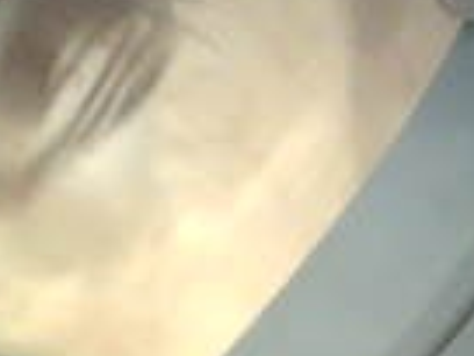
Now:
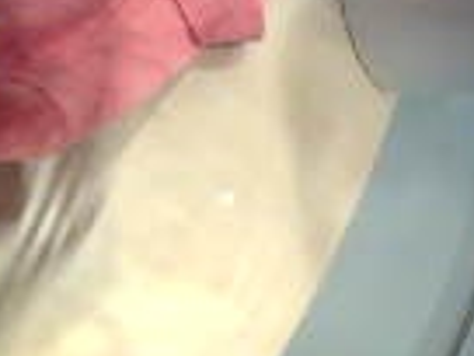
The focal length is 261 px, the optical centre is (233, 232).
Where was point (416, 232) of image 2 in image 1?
[456, 182]
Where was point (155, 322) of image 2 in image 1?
[183, 187]
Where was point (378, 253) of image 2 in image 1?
[413, 195]
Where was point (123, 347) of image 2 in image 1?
[146, 210]
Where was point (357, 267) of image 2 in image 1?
[389, 206]
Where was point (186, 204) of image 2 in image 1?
[234, 59]
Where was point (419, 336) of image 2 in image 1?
[438, 289]
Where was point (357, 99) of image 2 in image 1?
[421, 10]
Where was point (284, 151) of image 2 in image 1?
[342, 33]
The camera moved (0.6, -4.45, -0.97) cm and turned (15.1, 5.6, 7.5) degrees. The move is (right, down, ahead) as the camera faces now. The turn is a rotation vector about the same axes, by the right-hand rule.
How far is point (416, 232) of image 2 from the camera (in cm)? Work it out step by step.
Same point in image 1: (456, 182)
Lens distortion: too large to triangulate
Depth: about 61.5 cm
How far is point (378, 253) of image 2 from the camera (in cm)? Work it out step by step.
Same point in image 1: (413, 195)
Lens distortion: too large to triangulate
Depth: about 67.2 cm
